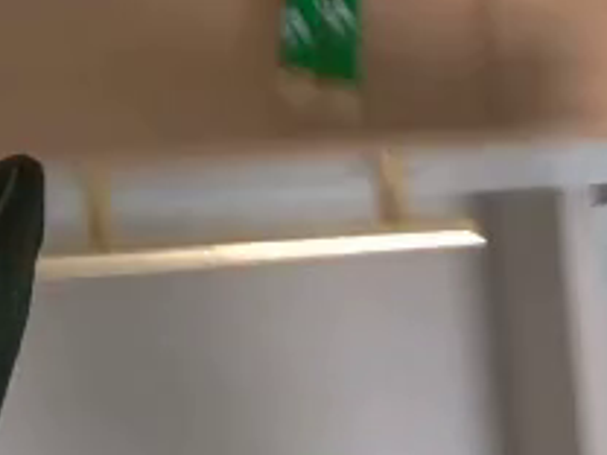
From the spot at pixel (328, 351), how far is the spot at pixel (226, 132)?
A: 289 centimeters
B: 80 centimeters
C: 42 centimeters
D: 152 centimeters
=> C
I'm wondering how far the spot at pixel (319, 328) is from the spot at pixel (275, 100).
A: 21 centimeters
B: 42 centimeters
=> B
From where this photo was taken, how far away is the spot at pixel (226, 132)?
A: 18 centimeters
B: 42 centimeters
C: 27 centimeters
D: 63 centimeters
=> A
Depth of the spot at pixel (275, 100) from the viewer?
A: 18 centimeters
B: 10 centimeters
=> A
